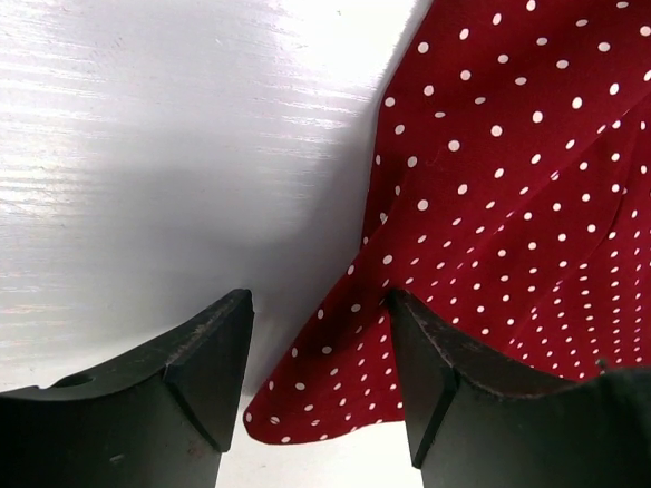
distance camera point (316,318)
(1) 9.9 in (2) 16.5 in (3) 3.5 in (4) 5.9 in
4
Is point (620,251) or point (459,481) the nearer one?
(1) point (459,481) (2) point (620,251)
1
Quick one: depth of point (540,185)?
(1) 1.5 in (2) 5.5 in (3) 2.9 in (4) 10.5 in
2
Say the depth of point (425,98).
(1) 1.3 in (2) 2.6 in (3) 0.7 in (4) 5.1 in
4
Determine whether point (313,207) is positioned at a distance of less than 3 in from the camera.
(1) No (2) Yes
1
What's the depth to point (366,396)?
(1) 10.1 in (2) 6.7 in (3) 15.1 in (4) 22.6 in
2
